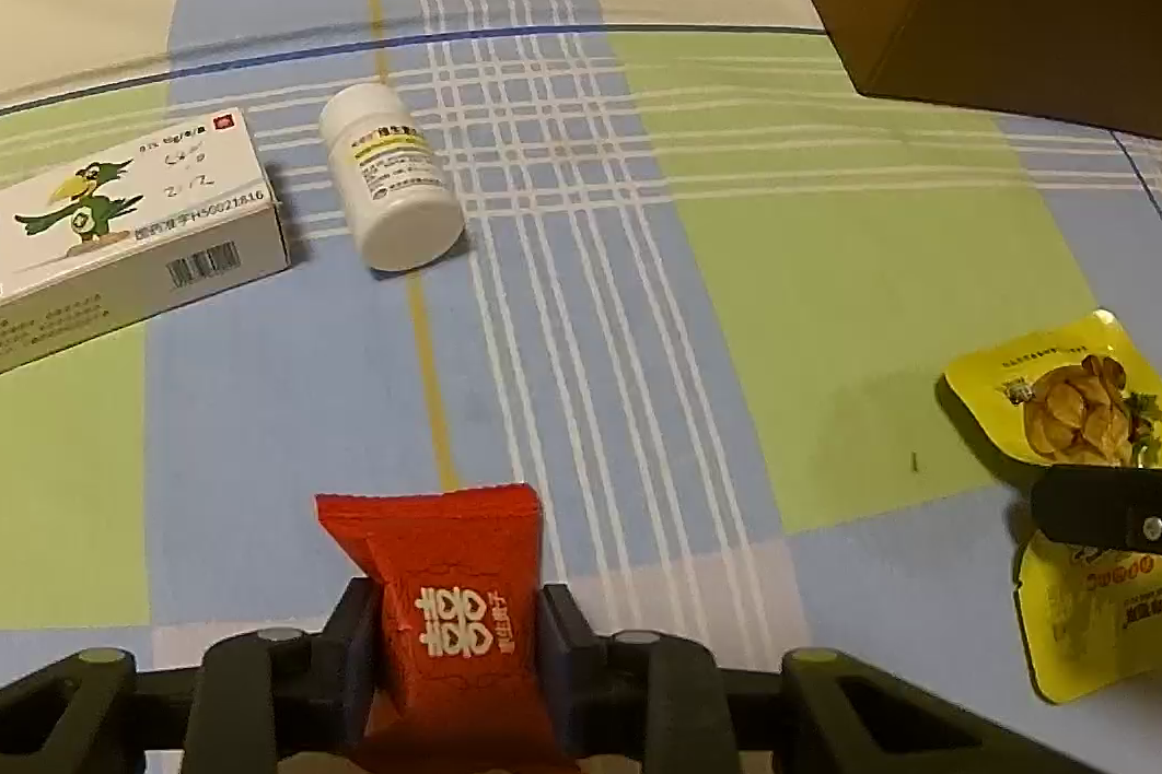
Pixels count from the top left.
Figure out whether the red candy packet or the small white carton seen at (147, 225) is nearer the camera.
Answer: red candy packet
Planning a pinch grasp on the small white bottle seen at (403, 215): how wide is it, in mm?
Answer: 25
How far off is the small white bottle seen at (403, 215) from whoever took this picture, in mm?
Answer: 189
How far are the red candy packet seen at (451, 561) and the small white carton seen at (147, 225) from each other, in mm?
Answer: 108
